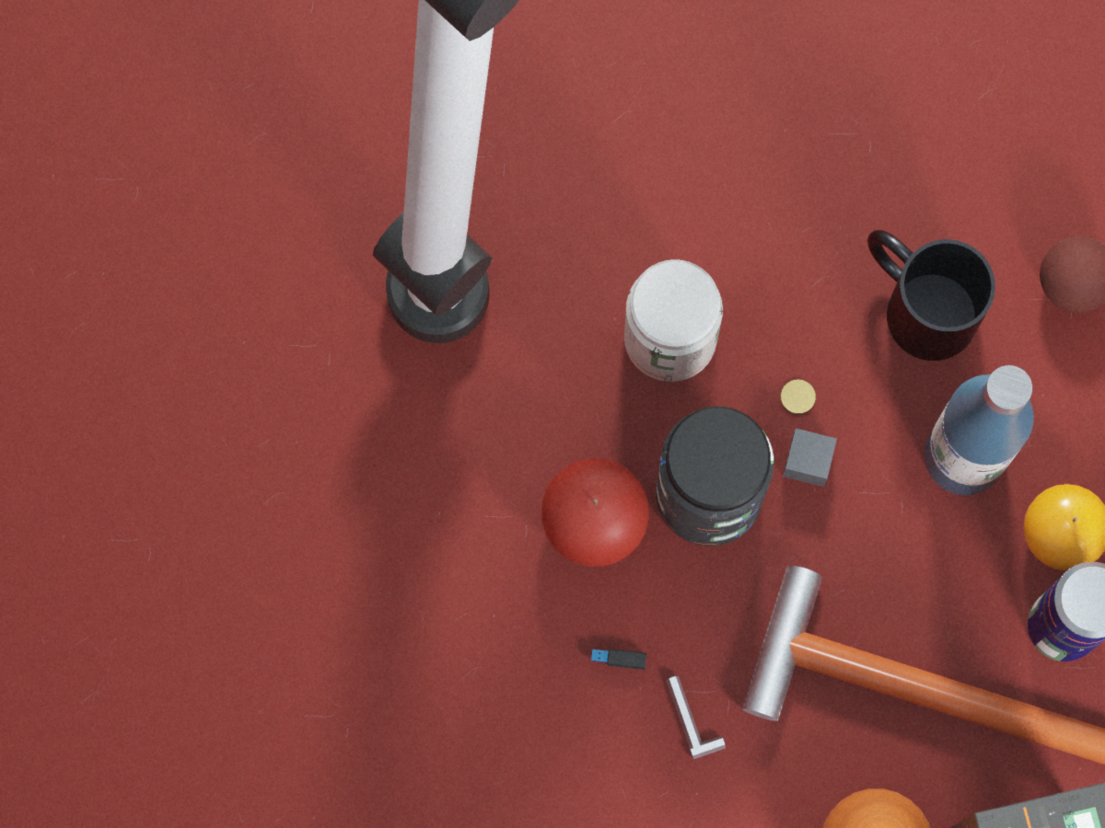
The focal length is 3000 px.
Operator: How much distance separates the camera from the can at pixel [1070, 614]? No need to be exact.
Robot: 7 feet
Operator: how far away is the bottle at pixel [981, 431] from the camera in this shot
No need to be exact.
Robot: 7 feet
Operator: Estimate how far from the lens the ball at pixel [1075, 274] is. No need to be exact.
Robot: 7 feet
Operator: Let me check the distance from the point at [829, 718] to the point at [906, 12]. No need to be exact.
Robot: 2 feet
